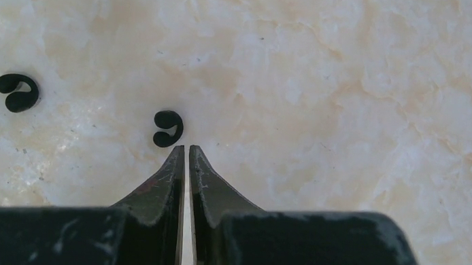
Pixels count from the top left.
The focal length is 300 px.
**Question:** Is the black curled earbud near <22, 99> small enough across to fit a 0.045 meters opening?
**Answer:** yes

